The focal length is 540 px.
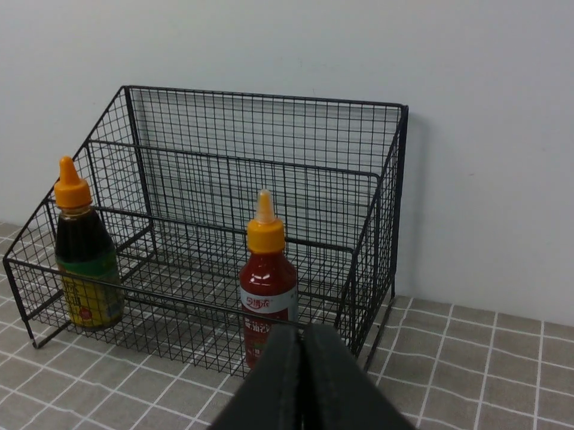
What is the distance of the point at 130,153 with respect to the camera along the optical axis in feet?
2.431

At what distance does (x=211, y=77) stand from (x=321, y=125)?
14.4 cm

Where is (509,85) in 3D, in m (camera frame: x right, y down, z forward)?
(0.213, -0.124, 0.524)

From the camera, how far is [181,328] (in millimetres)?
654

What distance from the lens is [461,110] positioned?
55.2 centimetres

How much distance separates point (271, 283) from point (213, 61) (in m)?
0.304

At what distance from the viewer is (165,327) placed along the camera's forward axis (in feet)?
2.153

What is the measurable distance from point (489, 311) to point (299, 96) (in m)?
0.334

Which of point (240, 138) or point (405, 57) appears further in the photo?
point (240, 138)

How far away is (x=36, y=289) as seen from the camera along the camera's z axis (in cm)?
72.3

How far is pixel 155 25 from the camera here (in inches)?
25.37

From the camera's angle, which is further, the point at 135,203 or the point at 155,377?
the point at 135,203

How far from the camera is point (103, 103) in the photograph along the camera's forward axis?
72.6 centimetres

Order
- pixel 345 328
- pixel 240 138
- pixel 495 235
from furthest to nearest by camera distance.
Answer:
pixel 240 138 → pixel 495 235 → pixel 345 328

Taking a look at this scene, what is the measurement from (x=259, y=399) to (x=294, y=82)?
55.3 centimetres

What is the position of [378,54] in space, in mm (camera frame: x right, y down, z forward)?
(93, -165, 559)

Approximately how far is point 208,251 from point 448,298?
33.4 cm

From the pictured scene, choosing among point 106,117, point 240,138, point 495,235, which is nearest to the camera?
point 495,235

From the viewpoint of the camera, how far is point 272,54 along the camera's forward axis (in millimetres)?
603

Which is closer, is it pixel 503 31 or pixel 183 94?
pixel 503 31

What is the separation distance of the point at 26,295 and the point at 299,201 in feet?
1.299

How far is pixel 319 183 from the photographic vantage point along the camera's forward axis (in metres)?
0.651

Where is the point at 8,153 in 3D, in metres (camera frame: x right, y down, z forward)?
(-0.429, -0.095, 0.841)
